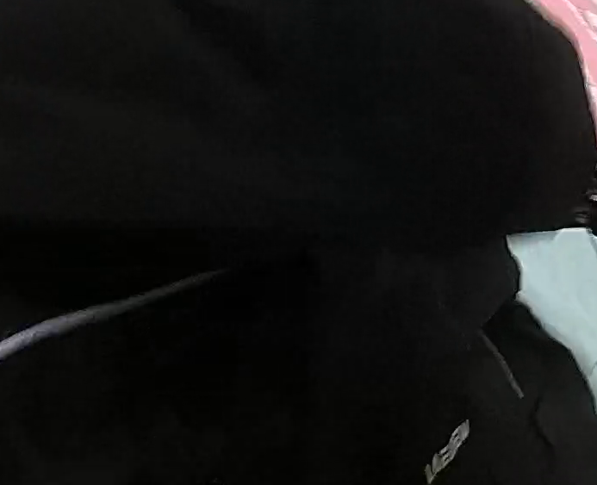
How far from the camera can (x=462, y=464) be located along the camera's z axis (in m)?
0.32

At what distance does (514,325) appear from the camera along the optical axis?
1.411 ft

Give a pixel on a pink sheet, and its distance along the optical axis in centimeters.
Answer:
[577,22], 76.4 centimeters

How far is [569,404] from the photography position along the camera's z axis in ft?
1.39

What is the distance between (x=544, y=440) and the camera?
0.38 m

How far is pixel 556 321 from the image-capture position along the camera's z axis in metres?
0.52

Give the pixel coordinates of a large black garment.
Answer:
(139, 185)
